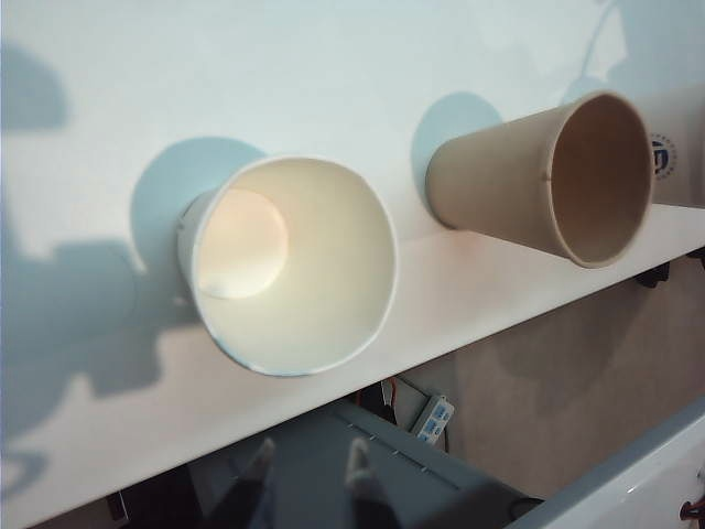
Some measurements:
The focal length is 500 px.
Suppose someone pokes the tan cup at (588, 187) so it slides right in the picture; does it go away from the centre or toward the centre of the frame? away from the centre
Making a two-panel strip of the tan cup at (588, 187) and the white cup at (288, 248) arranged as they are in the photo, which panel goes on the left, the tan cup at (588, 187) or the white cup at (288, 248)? the white cup
